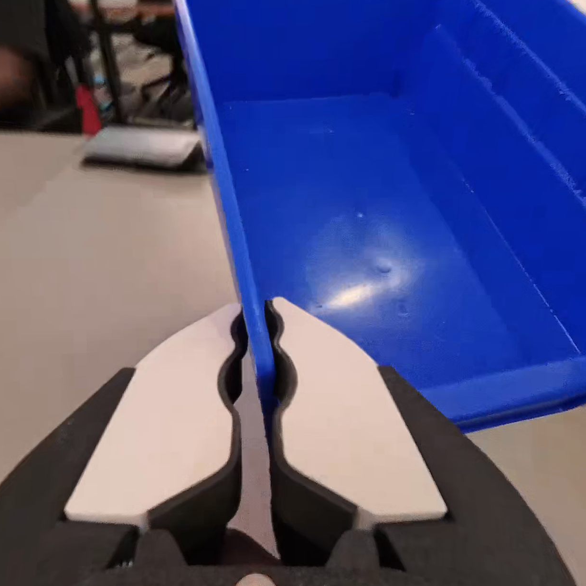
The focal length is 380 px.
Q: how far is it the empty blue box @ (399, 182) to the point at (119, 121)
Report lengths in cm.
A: Measured in 3D, the distance from the empty blue box @ (399, 182) to the point at (119, 121) is 106.0 cm.
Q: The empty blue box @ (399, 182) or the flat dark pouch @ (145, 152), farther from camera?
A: Of the two, the empty blue box @ (399, 182) and the flat dark pouch @ (145, 152), the farther is the flat dark pouch.
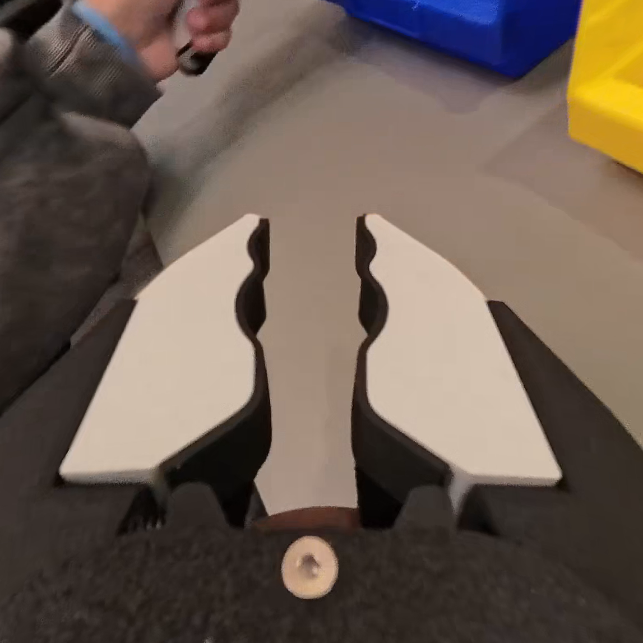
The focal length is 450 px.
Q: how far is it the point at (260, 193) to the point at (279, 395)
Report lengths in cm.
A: Measured in 3D, the distance from the point at (260, 193) to the point at (279, 395) is 14.3 cm.
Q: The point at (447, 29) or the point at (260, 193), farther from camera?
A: Of the two, the point at (447, 29) and the point at (260, 193), the farther is the point at (260, 193).
